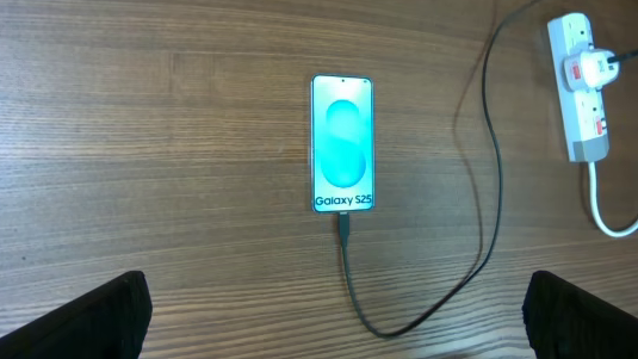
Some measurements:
**Question:** Can you estimate how wide the phone actually is?
[A] 7 centimeters
[B] 13 centimeters
[C] 4 centimeters
[D] 25 centimeters
**Answer:** [A] 7 centimeters

